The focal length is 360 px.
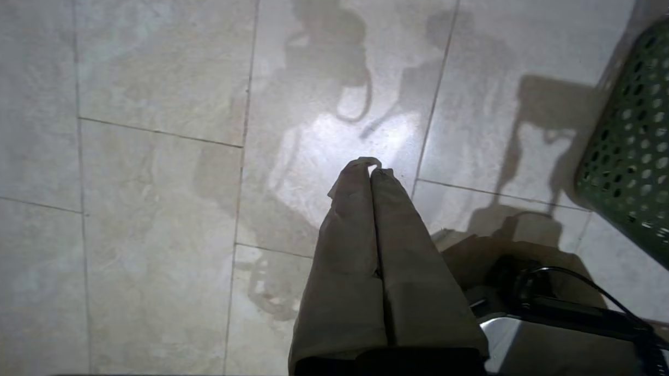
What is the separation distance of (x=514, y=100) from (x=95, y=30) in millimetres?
766

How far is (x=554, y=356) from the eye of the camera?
17.96 inches

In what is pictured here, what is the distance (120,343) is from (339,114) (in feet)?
2.517

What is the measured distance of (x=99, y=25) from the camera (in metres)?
0.642

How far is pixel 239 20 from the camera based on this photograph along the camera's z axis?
24.61 inches

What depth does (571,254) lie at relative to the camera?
2.239ft

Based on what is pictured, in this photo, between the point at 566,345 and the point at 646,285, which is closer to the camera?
the point at 566,345

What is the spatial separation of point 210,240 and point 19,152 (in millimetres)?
434

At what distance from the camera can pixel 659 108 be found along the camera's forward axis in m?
0.471

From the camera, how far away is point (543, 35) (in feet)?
1.923

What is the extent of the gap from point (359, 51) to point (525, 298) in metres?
0.469

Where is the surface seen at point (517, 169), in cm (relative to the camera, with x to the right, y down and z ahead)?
(33.7, -3.4, 64.7)

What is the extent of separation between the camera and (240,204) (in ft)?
2.353

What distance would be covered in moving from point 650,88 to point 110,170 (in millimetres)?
945

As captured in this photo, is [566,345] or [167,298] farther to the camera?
[167,298]

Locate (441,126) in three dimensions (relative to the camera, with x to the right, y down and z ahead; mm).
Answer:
(194, -112, 642)

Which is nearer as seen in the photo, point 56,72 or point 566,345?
point 566,345

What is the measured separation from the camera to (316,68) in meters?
0.637

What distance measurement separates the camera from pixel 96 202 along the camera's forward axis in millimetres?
750

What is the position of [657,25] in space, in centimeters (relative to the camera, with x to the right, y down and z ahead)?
(49.0, -24.6, 53.2)

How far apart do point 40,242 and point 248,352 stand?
1.751ft
